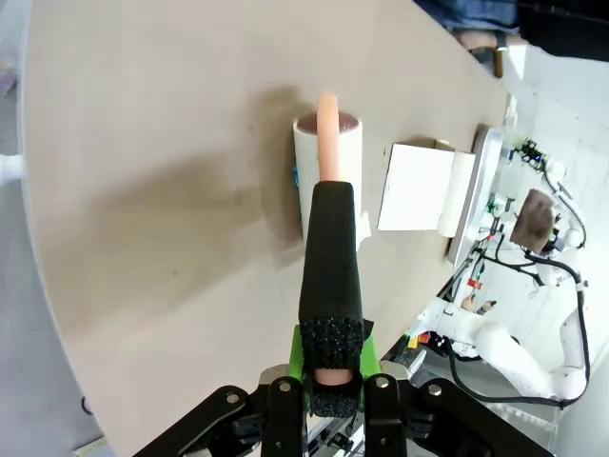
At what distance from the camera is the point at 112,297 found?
6.50 inches

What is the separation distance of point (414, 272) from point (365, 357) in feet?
1.712

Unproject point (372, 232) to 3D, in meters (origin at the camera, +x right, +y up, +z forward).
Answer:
(0.078, 0.001, 0.396)

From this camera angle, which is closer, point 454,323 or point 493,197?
point 454,323

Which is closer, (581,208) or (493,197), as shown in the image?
(493,197)

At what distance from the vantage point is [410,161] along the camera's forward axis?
0.371 m

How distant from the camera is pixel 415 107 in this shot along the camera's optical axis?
0.382 meters

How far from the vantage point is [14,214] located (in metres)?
0.687

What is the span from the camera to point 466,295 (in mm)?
2352

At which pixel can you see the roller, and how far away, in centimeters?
(328, 170), 17.6 centimeters

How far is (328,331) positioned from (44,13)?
0.165m

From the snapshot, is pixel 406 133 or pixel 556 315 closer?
pixel 406 133

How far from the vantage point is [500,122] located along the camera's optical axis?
91.2cm

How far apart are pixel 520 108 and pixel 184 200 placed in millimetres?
3850

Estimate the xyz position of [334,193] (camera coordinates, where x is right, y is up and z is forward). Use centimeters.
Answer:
(1.3, 1.8, 15.4)

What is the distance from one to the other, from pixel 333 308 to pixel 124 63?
138mm

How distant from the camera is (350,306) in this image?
10.4 centimetres

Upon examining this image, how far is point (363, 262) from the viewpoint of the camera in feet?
1.323
